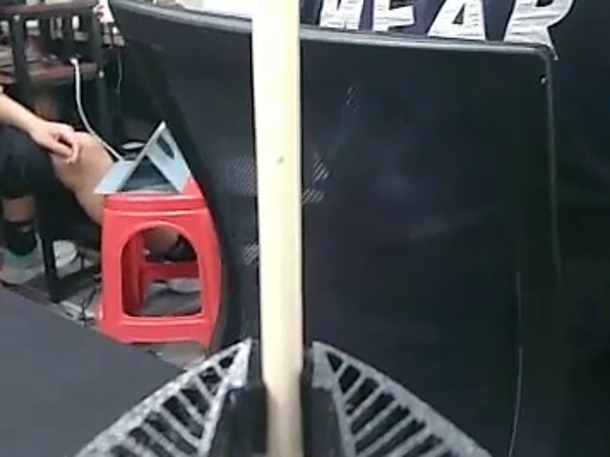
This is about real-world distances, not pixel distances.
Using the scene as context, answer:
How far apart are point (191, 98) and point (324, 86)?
0.691ft

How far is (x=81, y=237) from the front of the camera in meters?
2.11

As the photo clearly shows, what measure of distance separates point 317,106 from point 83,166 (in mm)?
1446

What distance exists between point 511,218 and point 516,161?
4.9cm

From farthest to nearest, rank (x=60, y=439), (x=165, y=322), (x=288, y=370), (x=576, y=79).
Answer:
(x=165, y=322)
(x=576, y=79)
(x=60, y=439)
(x=288, y=370)

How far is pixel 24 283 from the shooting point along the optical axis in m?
2.17

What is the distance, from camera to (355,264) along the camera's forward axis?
63.5cm

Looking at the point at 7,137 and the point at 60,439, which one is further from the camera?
the point at 7,137

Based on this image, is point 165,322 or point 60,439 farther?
point 165,322

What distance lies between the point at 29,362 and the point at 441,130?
0.32m

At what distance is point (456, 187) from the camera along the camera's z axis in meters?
0.54

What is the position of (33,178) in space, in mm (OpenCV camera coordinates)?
(-666, -122, 1939)

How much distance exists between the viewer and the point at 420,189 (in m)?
0.56

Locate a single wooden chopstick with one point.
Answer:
(281, 84)

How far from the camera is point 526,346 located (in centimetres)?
56.9

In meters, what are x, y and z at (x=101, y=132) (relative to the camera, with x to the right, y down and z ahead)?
(-0.568, -0.269, 2.202)

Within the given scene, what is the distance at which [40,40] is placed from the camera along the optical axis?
2.20 meters

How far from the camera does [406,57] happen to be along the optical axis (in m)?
0.49
